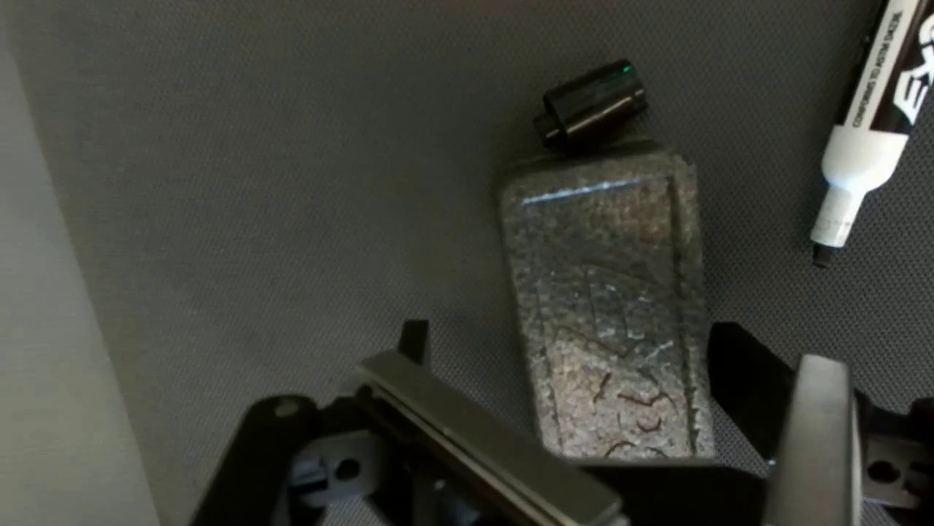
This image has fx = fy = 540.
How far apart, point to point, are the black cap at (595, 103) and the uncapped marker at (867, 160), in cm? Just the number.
7
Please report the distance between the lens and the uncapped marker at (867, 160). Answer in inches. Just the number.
6
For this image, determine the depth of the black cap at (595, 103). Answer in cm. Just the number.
14
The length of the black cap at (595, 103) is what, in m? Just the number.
0.03
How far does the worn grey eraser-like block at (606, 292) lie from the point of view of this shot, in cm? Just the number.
14
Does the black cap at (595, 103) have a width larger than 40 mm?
no
